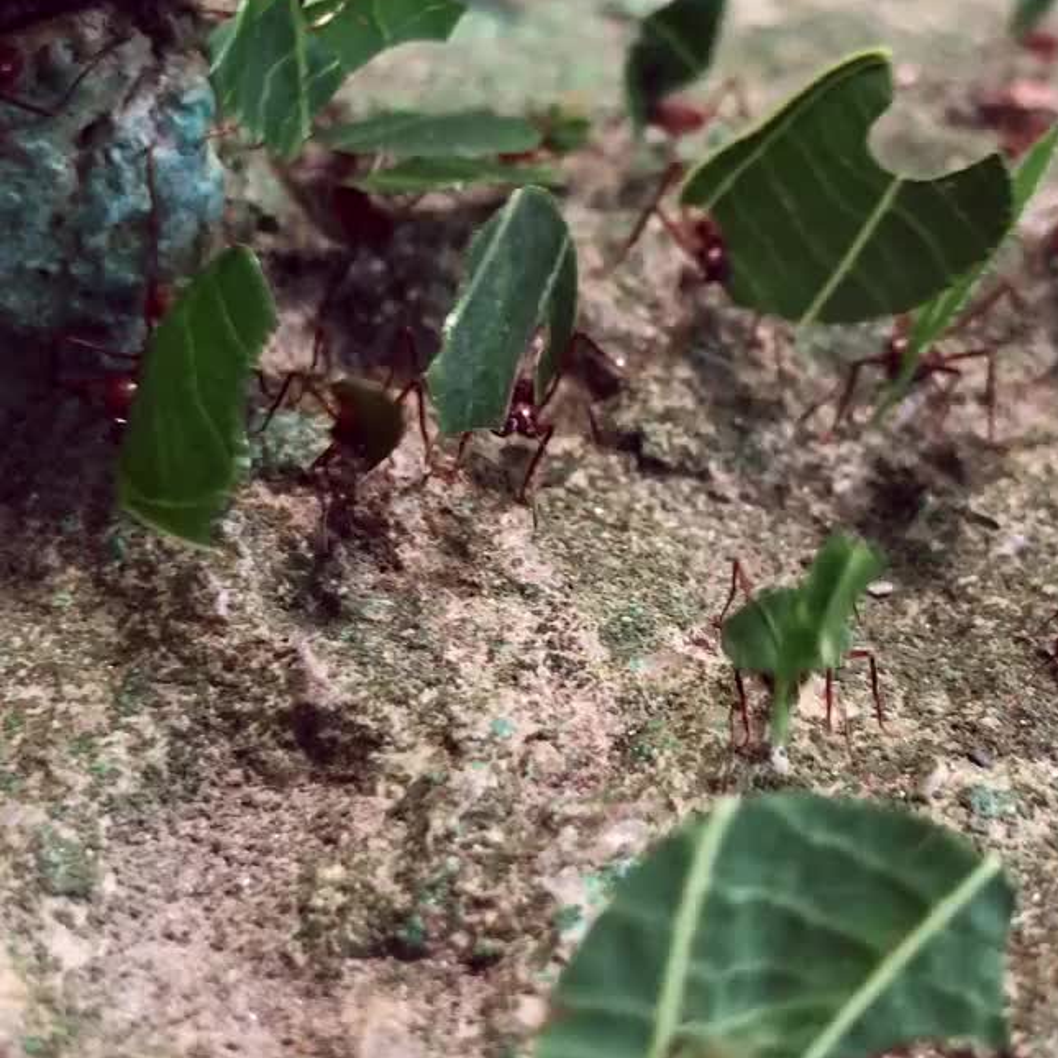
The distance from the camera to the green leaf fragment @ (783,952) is 10.6 cm.
